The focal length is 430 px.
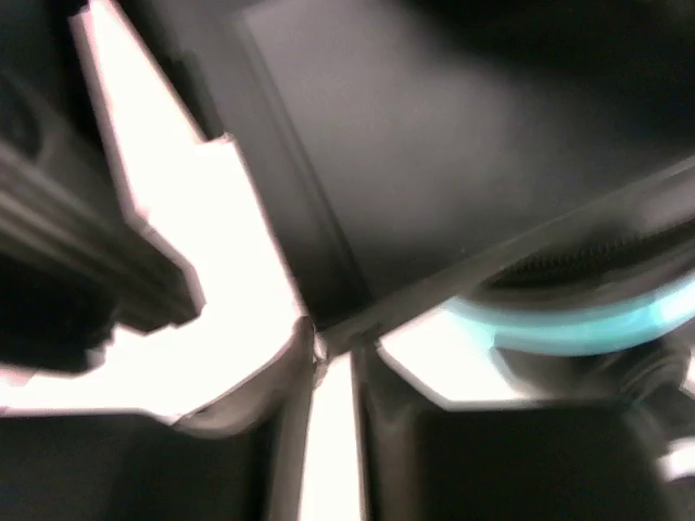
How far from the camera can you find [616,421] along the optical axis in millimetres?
32

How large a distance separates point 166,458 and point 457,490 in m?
0.032

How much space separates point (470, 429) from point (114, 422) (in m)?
0.033

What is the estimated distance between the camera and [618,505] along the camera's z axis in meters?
0.028

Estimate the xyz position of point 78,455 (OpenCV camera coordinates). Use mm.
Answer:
(-23, 16, 35)

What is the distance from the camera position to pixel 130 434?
0.136ft

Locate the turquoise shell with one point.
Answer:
(576, 315)

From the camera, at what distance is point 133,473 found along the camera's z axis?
0.143 ft

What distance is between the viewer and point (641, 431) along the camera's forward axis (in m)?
0.032

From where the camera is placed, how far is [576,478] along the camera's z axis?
0.029 meters

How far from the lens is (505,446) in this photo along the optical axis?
32 millimetres

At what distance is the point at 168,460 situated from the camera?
0.157 feet

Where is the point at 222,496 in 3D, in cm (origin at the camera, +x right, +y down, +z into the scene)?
(-1.9, 3.5, 6.3)
